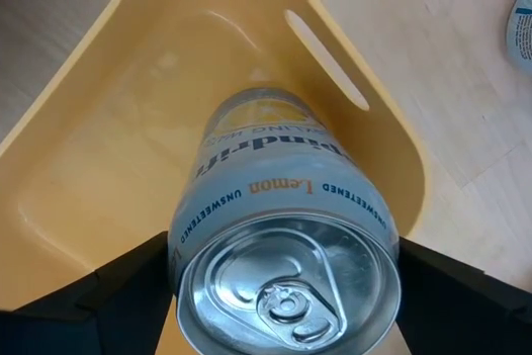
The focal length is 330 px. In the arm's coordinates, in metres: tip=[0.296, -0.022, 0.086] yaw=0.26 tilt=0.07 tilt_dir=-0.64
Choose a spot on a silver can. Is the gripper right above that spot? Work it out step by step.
Silver can: at (283, 233)
Going straight down, the gripper lands at: (277, 239)
Error right in the image ~ -0.003 m
Error up in the image ~ 0.020 m
Image right, in the arm's axes = (cos(yaw), sin(yaw)) = (cos(0.26), sin(0.26)) = (0.966, 0.257)
Image up, in the arm's axes = (-sin(yaw), cos(yaw)) = (-0.257, 0.966)
Move = error right * image right + error up * image up = -0.003 * (0.966, 0.257) + 0.020 * (-0.257, 0.966) = (-0.008, 0.019) m
Goal = tip + move = (0.296, -0.022) + (-0.008, 0.019) = (0.288, -0.003) m
Length of the move = sqrt((-0.008)**2 + 0.019**2) = 0.021 m
Lined up (within 0.02 m)? 0.021 >= 0.02, so no
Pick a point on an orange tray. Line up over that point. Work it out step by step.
Orange tray: at (70, 195)
Going straight down, the gripper lands at: (277, 239)
Error right in the image ~ -0.111 m
Error up in the image ~ -0.023 m (measured parallel to the ground, though from here the point appears above the landing spot)
Image right, in the arm's axes = (cos(yaw), sin(yaw)) = (cos(0.26), sin(0.26)) = (0.966, 0.257)
Image up, in the arm's axes = (-sin(yaw), cos(yaw)) = (-0.257, 0.966)
Move = error right * image right + error up * image up = -0.111 * (0.966, 0.257) + (-0.023) * (-0.257, 0.966) = (-0.101, -0.051) m
Goal = tip + move = (0.296, -0.022) + (-0.101, -0.051) = (0.195, -0.073) m
Length of the move = sqrt((-0.101)**2 + (-0.051)**2) = 0.113 m
Lined up before moving (within 0.02 m)? 0.113 >= 0.02, so no
